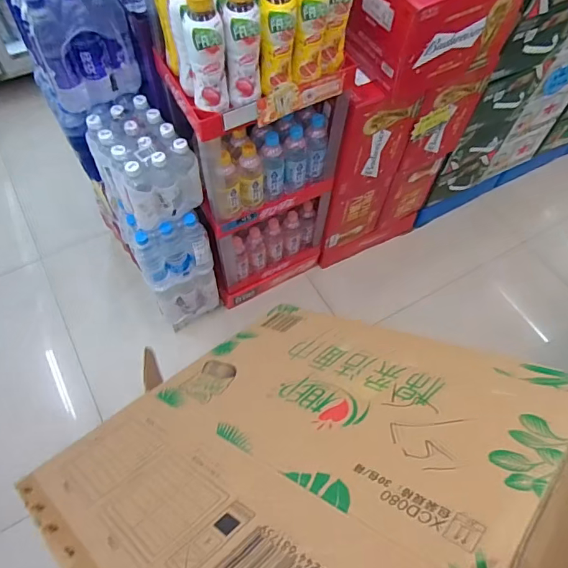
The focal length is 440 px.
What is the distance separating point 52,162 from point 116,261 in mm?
806

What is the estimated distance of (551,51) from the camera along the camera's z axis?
3.852 ft

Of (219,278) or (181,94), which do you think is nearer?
(181,94)

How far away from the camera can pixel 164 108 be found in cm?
101.7

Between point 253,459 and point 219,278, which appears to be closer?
point 253,459

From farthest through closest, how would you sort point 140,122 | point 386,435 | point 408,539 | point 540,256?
point 540,256 → point 140,122 → point 386,435 → point 408,539

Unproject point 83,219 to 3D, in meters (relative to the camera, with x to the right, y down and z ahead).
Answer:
(-0.932, -0.302, 2.052)

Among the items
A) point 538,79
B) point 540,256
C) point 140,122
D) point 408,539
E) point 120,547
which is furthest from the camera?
point 540,256

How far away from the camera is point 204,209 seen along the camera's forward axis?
1.112 metres

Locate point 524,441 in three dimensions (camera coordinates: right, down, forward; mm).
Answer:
(245, 161, 457)

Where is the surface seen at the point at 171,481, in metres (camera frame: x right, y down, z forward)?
(-0.131, 0.229, 0.511)

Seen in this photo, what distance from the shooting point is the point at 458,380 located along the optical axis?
56.0cm

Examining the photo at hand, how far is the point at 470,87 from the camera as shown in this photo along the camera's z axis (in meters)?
1.105

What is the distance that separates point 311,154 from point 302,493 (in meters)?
0.828

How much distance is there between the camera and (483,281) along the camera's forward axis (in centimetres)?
170.8

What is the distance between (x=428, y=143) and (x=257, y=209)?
0.527 meters

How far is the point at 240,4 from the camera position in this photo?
697 millimetres

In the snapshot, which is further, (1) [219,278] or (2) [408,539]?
(1) [219,278]

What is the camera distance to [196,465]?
20.70 inches

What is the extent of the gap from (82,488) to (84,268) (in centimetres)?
105.9

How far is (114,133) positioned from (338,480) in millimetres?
863

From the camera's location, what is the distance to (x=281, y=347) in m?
0.731

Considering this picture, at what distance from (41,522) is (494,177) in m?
1.687
